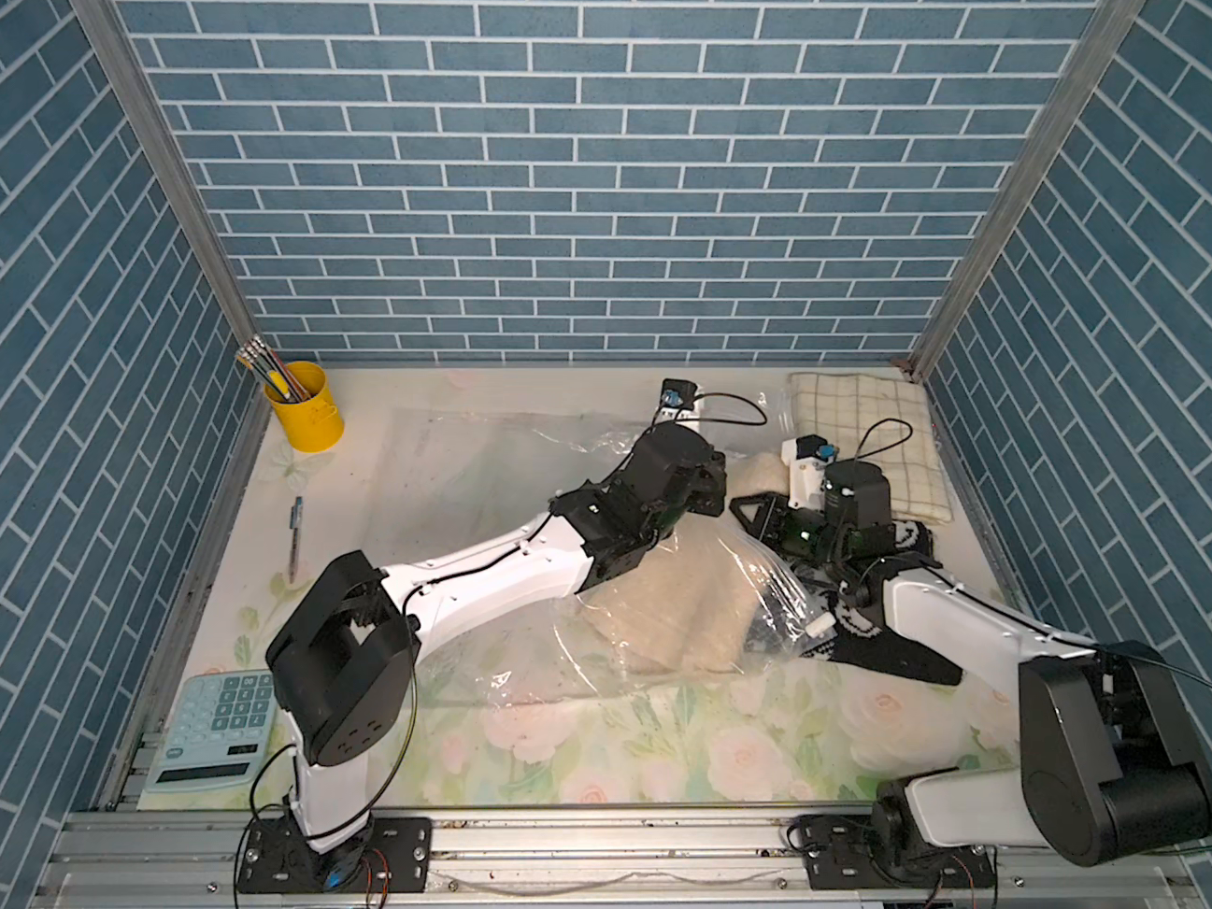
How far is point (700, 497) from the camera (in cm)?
73.9
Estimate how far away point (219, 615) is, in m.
0.93
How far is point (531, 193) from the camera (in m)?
1.00
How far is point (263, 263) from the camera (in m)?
1.10
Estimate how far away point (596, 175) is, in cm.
98.5
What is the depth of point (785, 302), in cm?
115.5
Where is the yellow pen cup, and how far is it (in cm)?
(313, 422), 105.4 cm
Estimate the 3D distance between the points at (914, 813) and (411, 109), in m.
0.99
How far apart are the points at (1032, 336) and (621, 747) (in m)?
0.81
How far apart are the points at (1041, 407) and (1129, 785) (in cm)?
65.8
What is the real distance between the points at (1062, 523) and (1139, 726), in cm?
52.6
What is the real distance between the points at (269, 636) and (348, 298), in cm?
54.6
